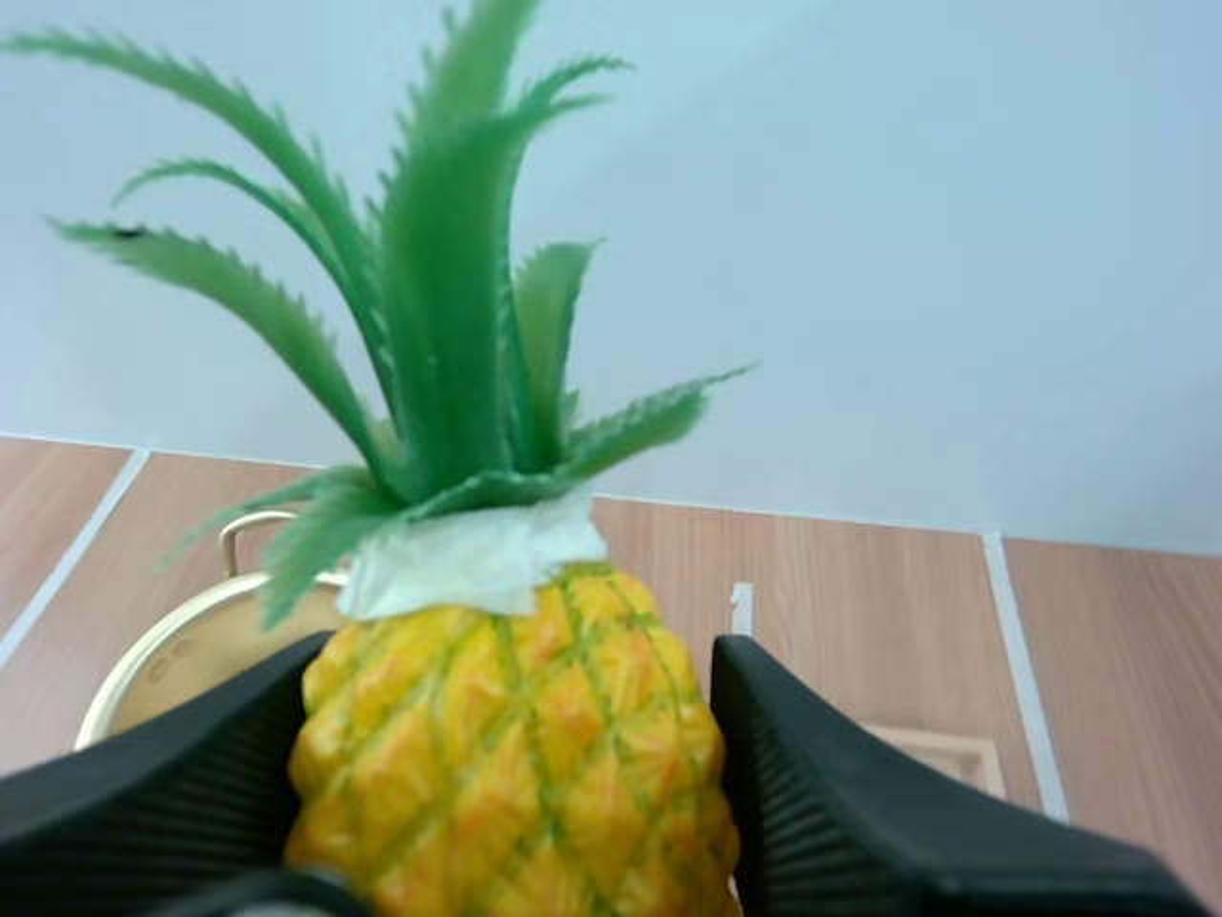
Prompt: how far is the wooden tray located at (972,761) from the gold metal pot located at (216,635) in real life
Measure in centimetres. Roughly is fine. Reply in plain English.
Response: I'd say 40 centimeters.

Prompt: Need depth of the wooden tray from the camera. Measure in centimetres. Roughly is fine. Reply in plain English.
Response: 38 centimeters or so.

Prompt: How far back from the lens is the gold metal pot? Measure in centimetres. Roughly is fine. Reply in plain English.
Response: The camera is 38 centimeters from the gold metal pot.

